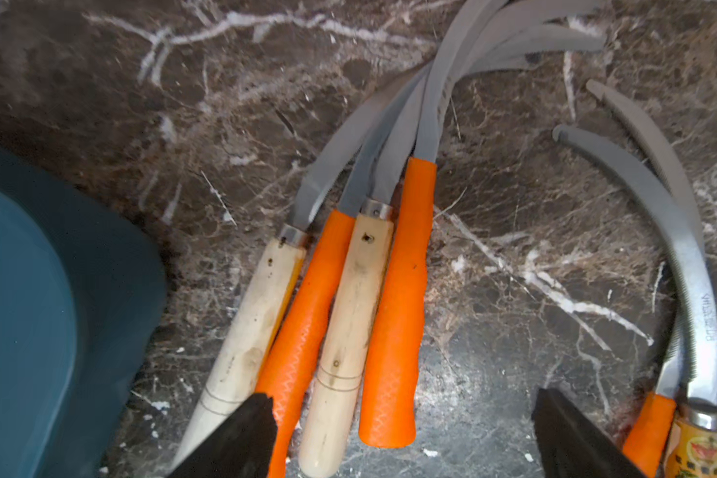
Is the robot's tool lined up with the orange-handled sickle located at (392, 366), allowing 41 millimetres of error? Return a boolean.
False
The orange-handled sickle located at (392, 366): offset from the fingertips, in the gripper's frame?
8 millimetres left; 53 millimetres down; 60 millimetres forward
